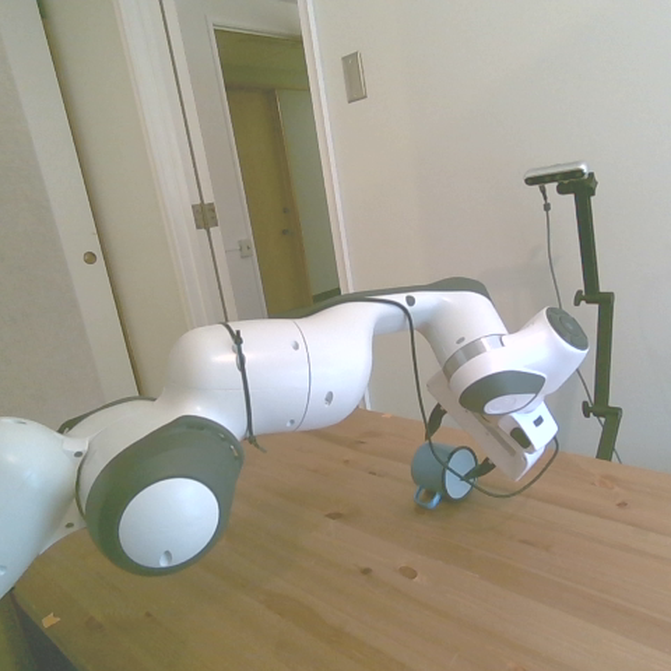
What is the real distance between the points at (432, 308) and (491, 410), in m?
0.140
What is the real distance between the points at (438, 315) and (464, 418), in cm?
21.7
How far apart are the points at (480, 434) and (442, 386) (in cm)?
8.9
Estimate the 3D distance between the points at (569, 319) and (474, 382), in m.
0.149
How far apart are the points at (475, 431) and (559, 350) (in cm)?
22.5
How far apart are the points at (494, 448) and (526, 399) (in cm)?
17.4
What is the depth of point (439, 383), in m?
0.832
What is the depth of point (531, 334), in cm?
64.0
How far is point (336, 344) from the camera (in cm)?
49.9
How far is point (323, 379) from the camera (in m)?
0.480
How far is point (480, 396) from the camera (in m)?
0.624
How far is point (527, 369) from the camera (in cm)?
63.3
